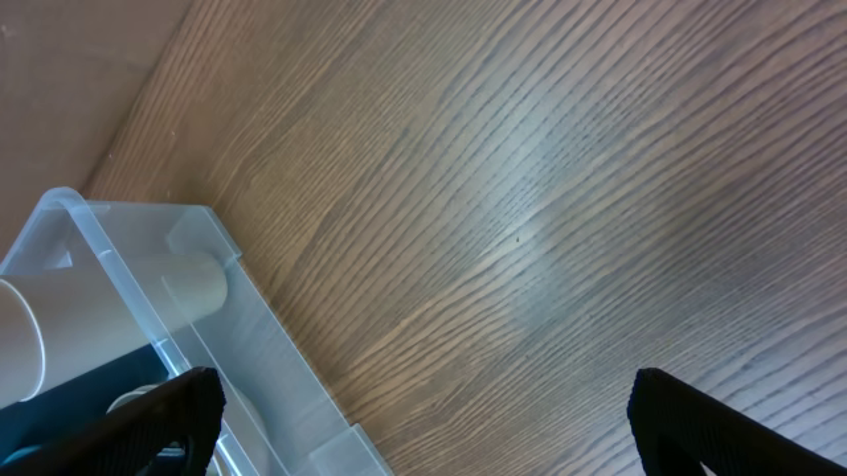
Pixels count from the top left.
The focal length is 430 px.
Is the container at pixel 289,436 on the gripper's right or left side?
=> Left.
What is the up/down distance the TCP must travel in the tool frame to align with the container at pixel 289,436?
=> Should be 30.4 cm down.
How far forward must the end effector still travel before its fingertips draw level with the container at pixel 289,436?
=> Roughly 24.5 cm.
